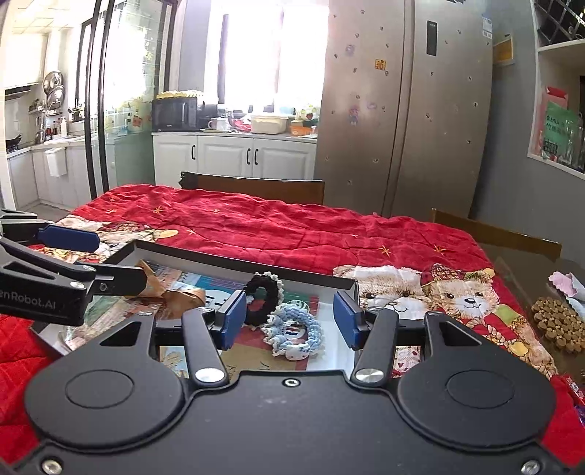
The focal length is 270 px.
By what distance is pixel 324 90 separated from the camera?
4.043 feet

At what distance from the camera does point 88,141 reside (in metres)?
1.414

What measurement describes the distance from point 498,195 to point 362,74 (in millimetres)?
913

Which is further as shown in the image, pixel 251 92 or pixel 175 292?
pixel 251 92

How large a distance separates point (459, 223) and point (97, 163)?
213.1cm

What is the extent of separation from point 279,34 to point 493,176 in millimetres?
1910

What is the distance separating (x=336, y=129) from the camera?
1.300 metres

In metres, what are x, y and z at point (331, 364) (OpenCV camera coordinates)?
(0.040, 0.130, 0.238)

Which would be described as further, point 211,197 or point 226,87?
point 226,87

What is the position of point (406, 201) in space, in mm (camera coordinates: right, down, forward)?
(610, -151, 1350)

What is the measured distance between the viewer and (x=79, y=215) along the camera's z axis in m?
0.490

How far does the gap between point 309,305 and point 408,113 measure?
1.233m

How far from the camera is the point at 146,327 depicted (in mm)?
73

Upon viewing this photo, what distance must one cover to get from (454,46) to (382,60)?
1.374 ft

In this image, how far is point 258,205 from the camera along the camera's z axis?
0.591m

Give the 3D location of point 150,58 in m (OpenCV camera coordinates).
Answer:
(-1.197, -1.464, 1.753)

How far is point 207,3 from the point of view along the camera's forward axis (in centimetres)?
170.2

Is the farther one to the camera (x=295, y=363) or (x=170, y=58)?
(x=170, y=58)

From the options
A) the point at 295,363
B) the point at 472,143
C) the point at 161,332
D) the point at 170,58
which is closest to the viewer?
the point at 161,332

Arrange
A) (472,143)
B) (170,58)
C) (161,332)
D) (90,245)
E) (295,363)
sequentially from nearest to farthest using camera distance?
1. (161,332)
2. (90,245)
3. (295,363)
4. (472,143)
5. (170,58)

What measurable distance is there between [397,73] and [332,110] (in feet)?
1.298

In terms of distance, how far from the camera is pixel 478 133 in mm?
1122

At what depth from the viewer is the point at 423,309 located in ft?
1.050
